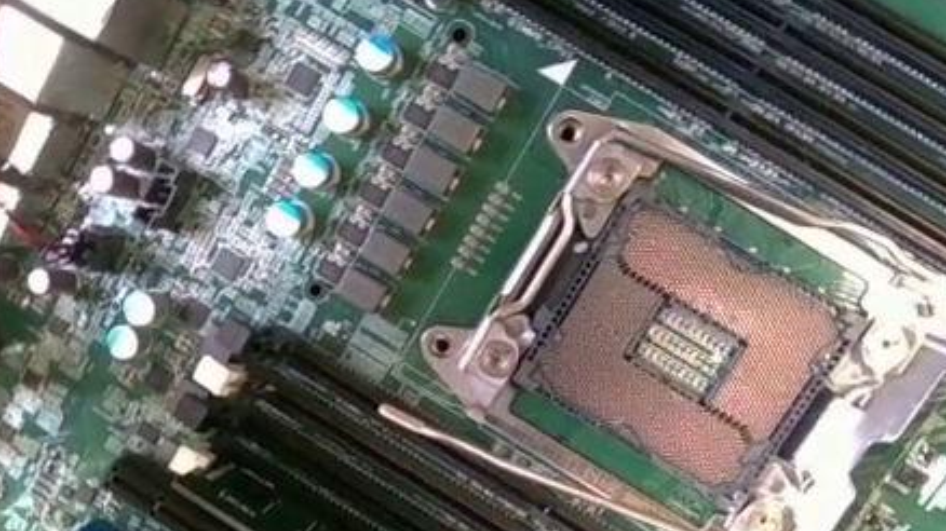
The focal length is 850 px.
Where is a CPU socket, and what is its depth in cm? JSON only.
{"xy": [681, 348], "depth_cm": 19.0}
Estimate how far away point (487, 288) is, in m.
0.195
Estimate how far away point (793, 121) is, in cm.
18.0
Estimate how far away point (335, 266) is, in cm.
19.9
